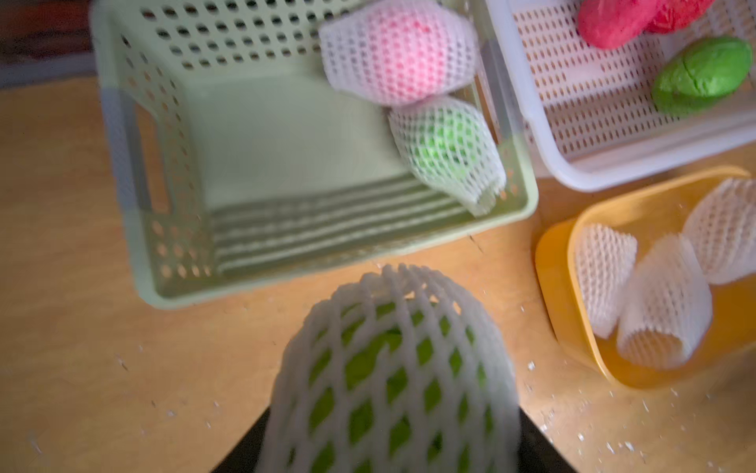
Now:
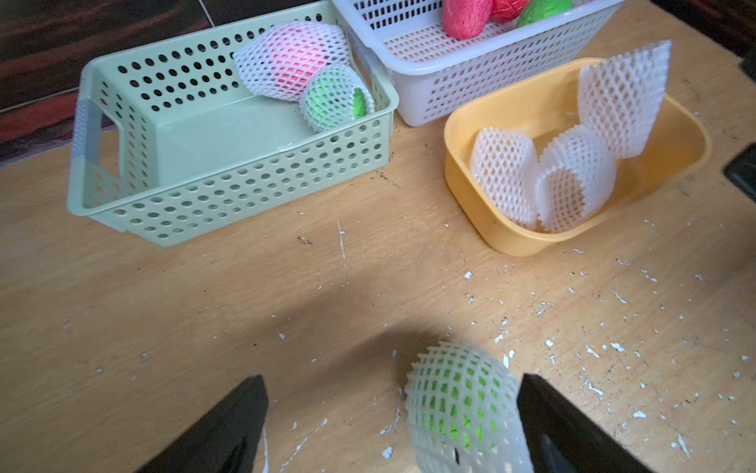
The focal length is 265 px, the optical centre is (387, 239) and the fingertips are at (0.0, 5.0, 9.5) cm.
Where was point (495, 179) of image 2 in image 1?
[593, 293]
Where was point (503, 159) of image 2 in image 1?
[607, 272]
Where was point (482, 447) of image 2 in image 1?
out of view
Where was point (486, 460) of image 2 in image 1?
out of view
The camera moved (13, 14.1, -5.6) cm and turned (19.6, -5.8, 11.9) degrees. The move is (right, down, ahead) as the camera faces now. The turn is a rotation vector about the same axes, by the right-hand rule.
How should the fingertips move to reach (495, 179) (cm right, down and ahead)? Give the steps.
Same point in image 1: (593, 293)
Lens distortion: small
Without the rotation = (593, 293) rotated by (-19.6, 5.8, -11.9) degrees = (688, 349)
Shift in x = 688 - 495 = 193 px
Pixels from centre = 688 - 387 = 301 px
Depth = (focal length * move right - pixels from centre * move ahead) / shift = (265 * 13 - 301 * (-5.6)) / 193 = (3445 - (-1685.6)) / 193 = 5130.6 / 193 = 26.6 cm
Right of the camera ~ 10.8 cm
Down from the camera ~ -5.6 cm
Offset = (right, down, depth) - fingertips = (10.8, -5.6, 26.6) - (0.0, 5.0, 9.5) = (10.8, -10.6, 17.1) cm
Would the fingertips close on that exact spot? no
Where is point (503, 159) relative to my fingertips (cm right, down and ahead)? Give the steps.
Same point in image 1: (607, 272)
Lens distortion: small
Without the rotation = (607, 272) rotated by (-19.6, 5.8, -11.9) degrees = (691, 319)
Shift in x = 691 - 503 = 188 px
Pixels from centre = 691 - 387 = 304 px
Depth = (focal length * move right - pixels from centre * move ahead) / shift = (265 * 13 - 304 * (-5.6)) / 188 = (3445 - (-1702.4)) / 188 = 5147.4 / 188 = 27.4 cm
Right of the camera ~ 11.9 cm
Down from the camera ~ -7.7 cm
Offset = (right, down, depth) - fingertips = (11.9, -7.7, 27.4) - (0.0, 5.0, 9.5) = (11.9, -12.7, 17.9) cm
Would the fingertips close on that exact spot? no
